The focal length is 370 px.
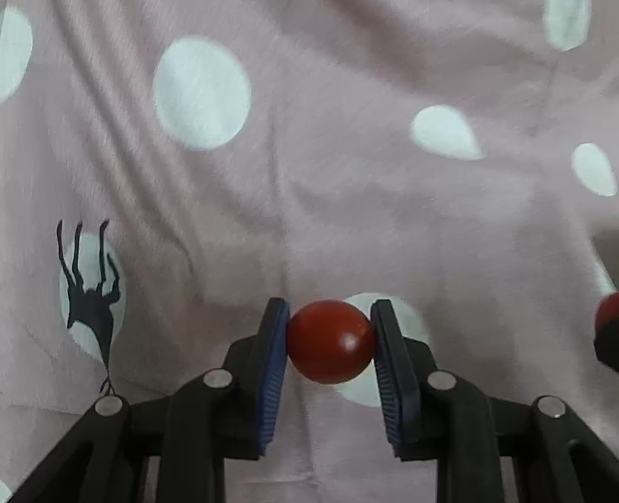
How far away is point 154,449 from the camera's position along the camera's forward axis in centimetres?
6.9

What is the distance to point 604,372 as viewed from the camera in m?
0.173

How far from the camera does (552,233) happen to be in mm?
225

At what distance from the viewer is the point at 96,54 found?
0.167 metres

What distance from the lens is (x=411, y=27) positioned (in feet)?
0.716

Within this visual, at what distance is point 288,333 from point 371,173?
15.2 cm

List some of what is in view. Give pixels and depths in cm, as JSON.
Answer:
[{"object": "red cherry tomato", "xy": [330, 341], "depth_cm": 10.5}]

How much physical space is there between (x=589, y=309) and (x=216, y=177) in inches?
10.30

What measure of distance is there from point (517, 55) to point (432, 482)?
1.056 feet

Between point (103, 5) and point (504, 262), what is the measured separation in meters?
0.317

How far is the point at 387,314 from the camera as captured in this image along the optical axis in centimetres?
10.9

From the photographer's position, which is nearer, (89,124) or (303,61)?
(89,124)

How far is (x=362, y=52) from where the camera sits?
237mm

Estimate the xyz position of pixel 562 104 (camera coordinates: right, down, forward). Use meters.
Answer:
(0.255, -0.145, 0.283)

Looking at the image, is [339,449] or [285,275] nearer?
[339,449]

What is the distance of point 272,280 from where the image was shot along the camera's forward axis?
0.223 metres

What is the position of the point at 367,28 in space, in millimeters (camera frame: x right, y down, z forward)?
(39, -156, 221)

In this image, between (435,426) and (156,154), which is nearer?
(435,426)
